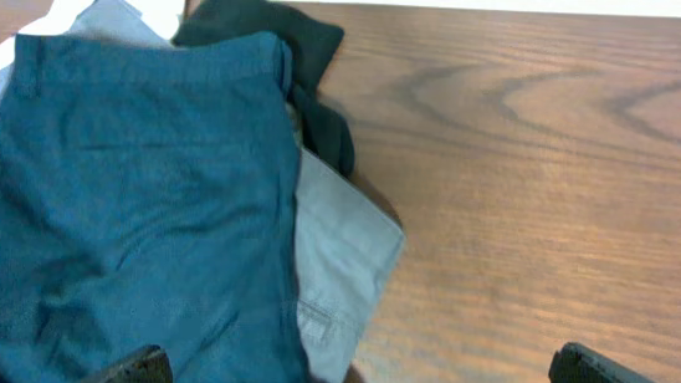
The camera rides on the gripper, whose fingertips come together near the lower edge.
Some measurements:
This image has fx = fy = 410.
**Question:** How far away does the navy cloth at (x=131, y=167) sit from the point where this was shot? Report lengths in metres.
**Answer:** It's about 0.314 m away.

**Question:** Could you work out how far sideways the hand must move to line up with the navy cloth at (x=131, y=167)? Report lengths in metres.
**Answer:** Something like 0.181 m left.

